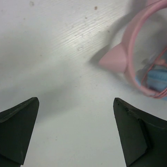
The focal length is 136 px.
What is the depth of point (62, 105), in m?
0.271
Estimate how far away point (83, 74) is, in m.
0.265
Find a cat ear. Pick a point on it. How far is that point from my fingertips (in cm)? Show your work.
Where the fingertips would meet: at (74, 98), depth: about 14.9 cm
Cat ear: at (116, 59), depth: about 21.0 cm
Forward = object depth - fingertip depth = 21.0 - 14.9 = 6.1 cm
Right of the fingertips: about 6.3 cm
Down from the fingertips: about -5.5 cm
Straight-line distance = sqrt(forward^2 + right^2 + down^2) = sqrt(6.1^2 + 6.3^2 + (-5.5)^2) = 10.4 cm
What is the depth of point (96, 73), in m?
0.270
